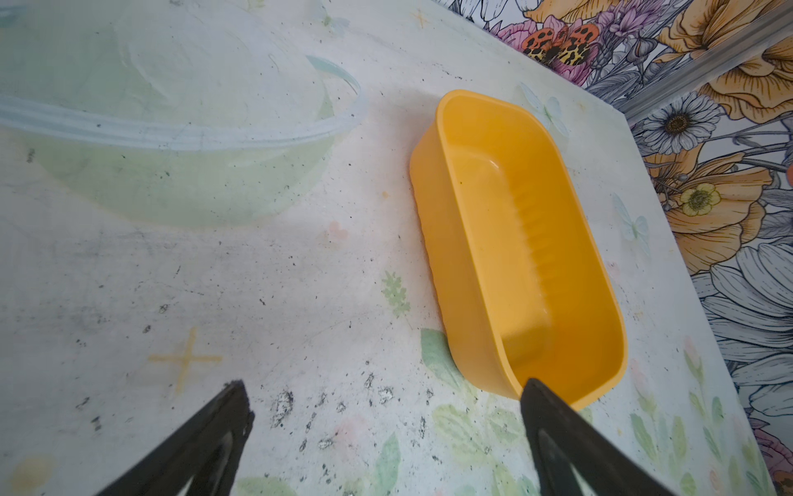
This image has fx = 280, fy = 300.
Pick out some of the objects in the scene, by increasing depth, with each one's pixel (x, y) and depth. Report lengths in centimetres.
- clear glass bowl: [187, 113]; 19.9 cm
- yellow plastic container: [524, 292]; 30.5 cm

